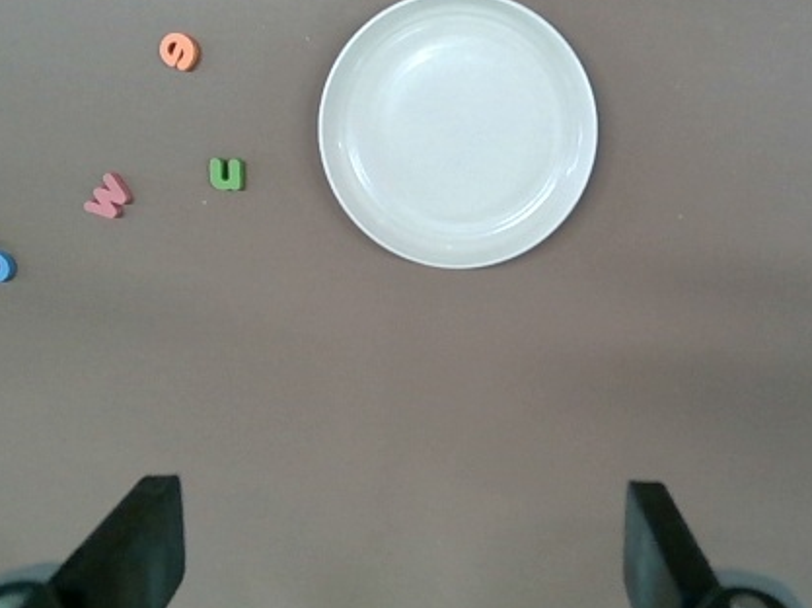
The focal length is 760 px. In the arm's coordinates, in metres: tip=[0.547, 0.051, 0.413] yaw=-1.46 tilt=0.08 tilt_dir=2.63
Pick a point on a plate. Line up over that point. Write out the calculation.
Plate: at (458, 121)
Where the gripper would land: (467, 202)
Offset right in the image ≈ -0.005 m
Offset up in the image ≈ 0.060 m
Image right, in the arm's axes = (cos(yaw), sin(yaw)) = (cos(-1.46), sin(-1.46)) = (0.111, -0.994)
Image up, in the arm's axes = (-sin(yaw), cos(yaw)) = (0.994, 0.111)
Move = offset right * image right + offset up * image up = -0.005 * (0.111, -0.994) + 0.060 * (0.994, 0.111) = (0.059, 0.012) m
Goal = tip + move = (0.547, 0.051) + (0.059, 0.012) = (0.606, 0.063) m
Length of the move = sqrt(0.059^2 + 0.012^2) = 0.060 m
Lined up before moving (within 0.02 m)? 0.060 >= 0.02, so no
